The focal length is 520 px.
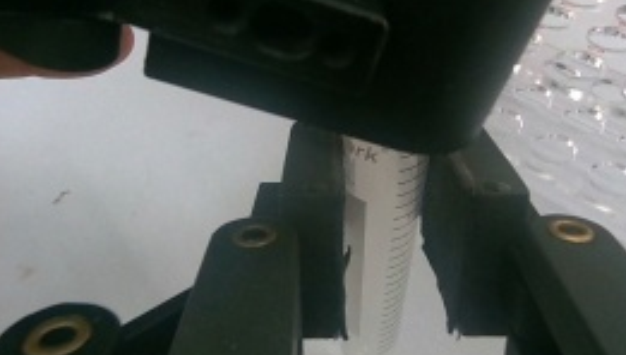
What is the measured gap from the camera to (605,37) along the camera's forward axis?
18.2 cm

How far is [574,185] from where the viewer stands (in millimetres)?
187

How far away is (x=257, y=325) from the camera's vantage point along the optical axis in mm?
56

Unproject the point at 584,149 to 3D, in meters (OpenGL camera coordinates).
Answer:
(0.094, 0.010, -0.175)

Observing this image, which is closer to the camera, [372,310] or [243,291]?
[243,291]

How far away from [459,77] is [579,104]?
5.29 inches

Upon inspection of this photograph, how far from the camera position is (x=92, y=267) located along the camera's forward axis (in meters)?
0.213

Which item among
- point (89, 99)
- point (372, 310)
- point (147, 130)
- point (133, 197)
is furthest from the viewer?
point (89, 99)

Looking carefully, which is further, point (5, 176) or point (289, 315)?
point (5, 176)

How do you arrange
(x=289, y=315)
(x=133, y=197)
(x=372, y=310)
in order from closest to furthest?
(x=289, y=315) < (x=372, y=310) < (x=133, y=197)

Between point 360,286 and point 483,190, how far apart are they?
41 mm

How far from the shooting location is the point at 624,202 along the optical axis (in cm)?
17.4

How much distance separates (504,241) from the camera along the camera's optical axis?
0.074m

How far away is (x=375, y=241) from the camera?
95mm

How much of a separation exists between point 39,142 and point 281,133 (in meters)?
0.122

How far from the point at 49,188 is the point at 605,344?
0.247 m

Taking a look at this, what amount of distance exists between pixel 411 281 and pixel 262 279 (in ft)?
0.472

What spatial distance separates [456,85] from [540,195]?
0.547ft

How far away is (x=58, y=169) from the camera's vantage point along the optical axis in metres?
0.256

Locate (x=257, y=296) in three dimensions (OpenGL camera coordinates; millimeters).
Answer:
(-6, -13, -60)

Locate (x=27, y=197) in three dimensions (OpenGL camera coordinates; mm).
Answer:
(-128, -9, -243)

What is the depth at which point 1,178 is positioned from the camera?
9.95 inches

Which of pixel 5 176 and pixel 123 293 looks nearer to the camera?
pixel 123 293
